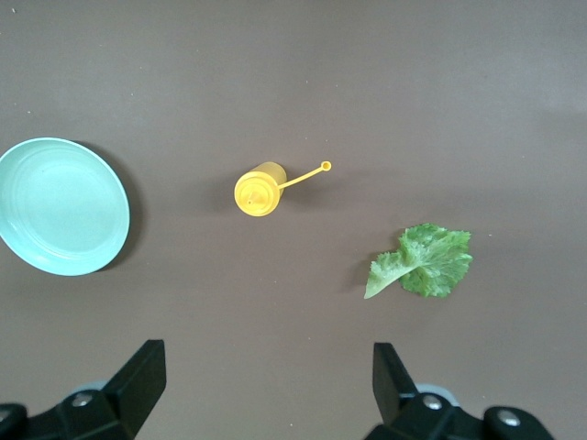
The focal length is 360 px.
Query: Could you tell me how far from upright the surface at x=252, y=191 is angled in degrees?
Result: 79°
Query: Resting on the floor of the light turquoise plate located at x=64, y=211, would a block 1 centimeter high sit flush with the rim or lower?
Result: yes
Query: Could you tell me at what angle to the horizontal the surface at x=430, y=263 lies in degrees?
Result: 13°
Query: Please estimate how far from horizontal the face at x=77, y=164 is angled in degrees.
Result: 13°
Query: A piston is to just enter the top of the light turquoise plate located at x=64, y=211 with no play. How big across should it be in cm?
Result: 19 centimeters
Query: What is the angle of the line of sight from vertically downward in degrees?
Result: 14°
